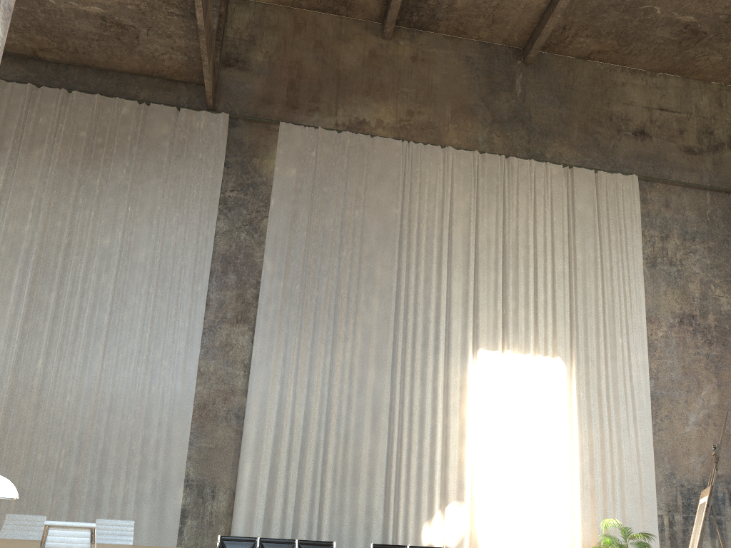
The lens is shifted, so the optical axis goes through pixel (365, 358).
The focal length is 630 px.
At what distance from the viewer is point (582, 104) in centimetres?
1391

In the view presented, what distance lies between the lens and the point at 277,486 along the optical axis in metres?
10.6

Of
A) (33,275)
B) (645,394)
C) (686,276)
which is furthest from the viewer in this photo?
(686,276)

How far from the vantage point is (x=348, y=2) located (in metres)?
13.0

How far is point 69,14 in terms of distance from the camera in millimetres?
10860

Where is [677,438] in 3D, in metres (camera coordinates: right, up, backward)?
(6.15, -1.57, -12.36)

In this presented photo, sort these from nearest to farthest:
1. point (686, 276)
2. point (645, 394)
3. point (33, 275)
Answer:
point (33, 275), point (645, 394), point (686, 276)

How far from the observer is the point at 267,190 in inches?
478

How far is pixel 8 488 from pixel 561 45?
48.0 feet

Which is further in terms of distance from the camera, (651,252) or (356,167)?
(651,252)

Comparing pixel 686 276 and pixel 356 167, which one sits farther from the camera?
pixel 686 276

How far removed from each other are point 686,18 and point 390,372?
31.5 ft

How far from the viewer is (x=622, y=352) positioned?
12.4 m

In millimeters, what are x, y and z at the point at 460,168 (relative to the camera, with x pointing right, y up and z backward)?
(1944, 3893, -12796)

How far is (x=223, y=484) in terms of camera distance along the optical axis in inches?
422

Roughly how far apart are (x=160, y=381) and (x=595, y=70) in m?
11.6

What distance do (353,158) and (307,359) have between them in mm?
4199

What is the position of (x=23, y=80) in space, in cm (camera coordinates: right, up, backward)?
(-646, 527, -1186)

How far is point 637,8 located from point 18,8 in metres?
11.7

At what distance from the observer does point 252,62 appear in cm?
1277

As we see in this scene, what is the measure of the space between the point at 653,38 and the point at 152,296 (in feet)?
38.6

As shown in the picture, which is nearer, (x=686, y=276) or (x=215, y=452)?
(x=215, y=452)

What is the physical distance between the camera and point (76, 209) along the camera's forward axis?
1128 cm
